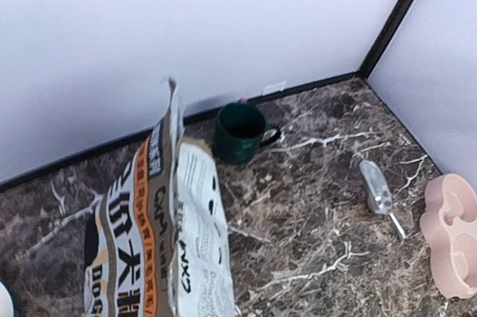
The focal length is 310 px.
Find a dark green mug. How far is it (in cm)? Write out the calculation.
Pixel: (242, 127)
Edge pixels: (219, 158), (260, 111)
Apparent size = sqrt((260 - 219)**2 + (158 - 111)**2) = 62 px
True size ~ 11.2 cm
Depth = focal length * true size / apparent size = 310 * 11.2 / 62 = 56.0 cm
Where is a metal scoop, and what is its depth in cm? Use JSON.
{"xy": [380, 201], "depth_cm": 54.2}
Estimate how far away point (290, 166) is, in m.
0.602
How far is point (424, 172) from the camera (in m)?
0.662
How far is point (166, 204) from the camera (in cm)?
22.3
